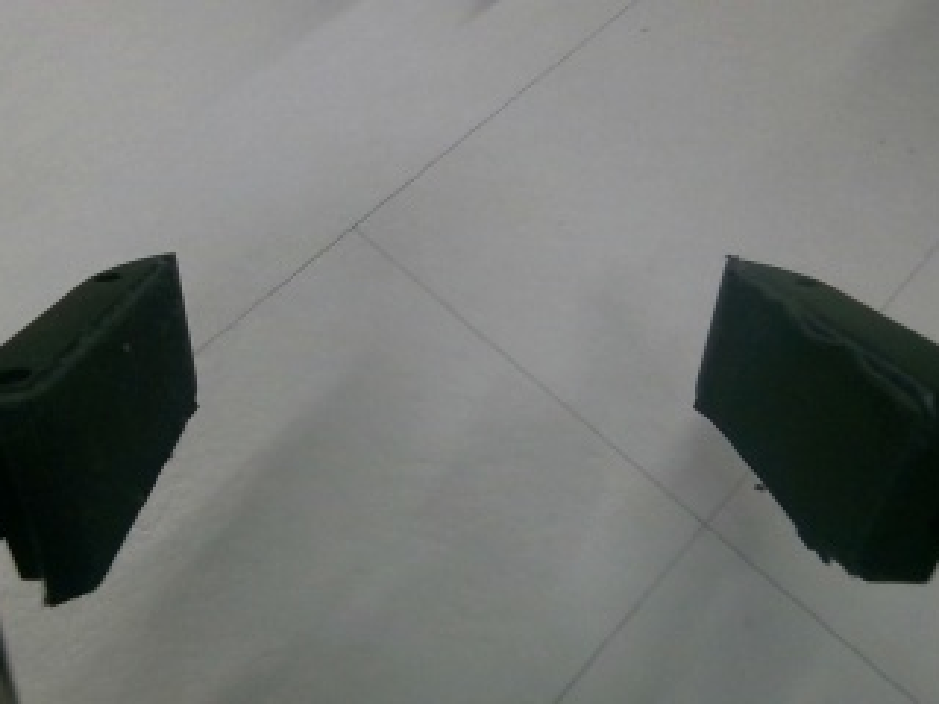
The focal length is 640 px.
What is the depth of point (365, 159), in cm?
15.2
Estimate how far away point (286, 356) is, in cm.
13.1
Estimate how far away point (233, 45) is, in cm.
17.4
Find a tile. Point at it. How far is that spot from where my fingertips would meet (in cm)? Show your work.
Where the fingertips would meet: pixel (433, 324), depth ~ 10.8 cm
Tile: pixel (782, 133), depth ~ 14.4 cm
Forward = object depth - fingertip depth = 14.4 - 10.8 = 3.6 cm
Right of the fingertips ~ 8.1 cm
Down from the fingertips ~ -4.5 cm
Total distance = sqrt(forward**2 + right**2 + down**2) = sqrt(3.6**2 + 8.1**2 + (-4.5)**2) = 9.9 cm
